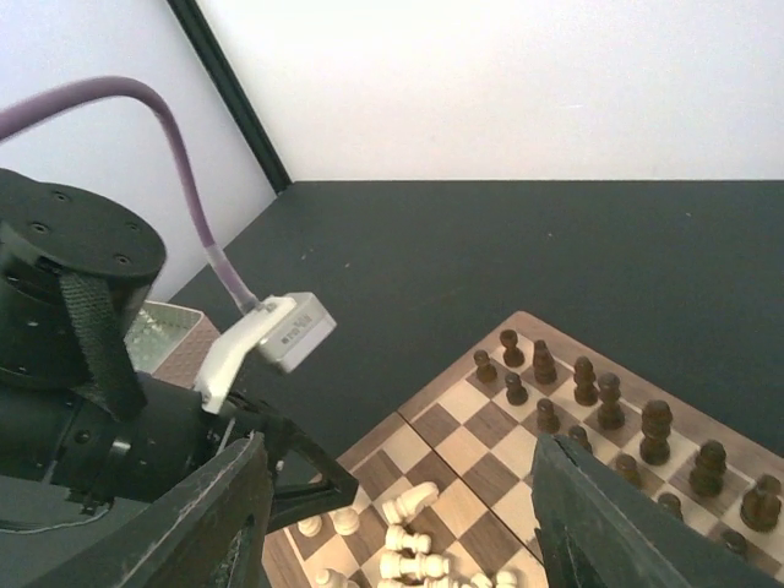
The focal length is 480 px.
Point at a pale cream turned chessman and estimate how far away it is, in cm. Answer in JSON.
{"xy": [401, 508], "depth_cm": 31.6}
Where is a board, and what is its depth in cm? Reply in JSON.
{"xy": [456, 435], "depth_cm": 35.7}
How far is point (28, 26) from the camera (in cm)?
60.6
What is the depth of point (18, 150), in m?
0.615
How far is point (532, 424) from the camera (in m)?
0.342
